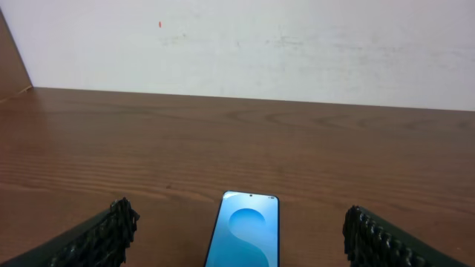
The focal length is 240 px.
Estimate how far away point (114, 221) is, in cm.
8.5
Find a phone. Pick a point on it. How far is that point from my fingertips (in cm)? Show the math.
Where the fingertips would meet: pixel (236, 219), depth ≈ 9.5 cm
Phone: pixel (245, 237), depth ≈ 26.5 cm
Forward = object depth − fingertip depth = 26.5 − 9.5 = 17.0 cm
Right of the fingertips ≈ 0.7 cm
Down from the fingertips ≈ 8.1 cm
Total distance = √(forward² + right² + down²) = √(17.0² + 0.7² + 8.1²) = 18.8 cm
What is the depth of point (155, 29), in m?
0.540
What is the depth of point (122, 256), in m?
0.091
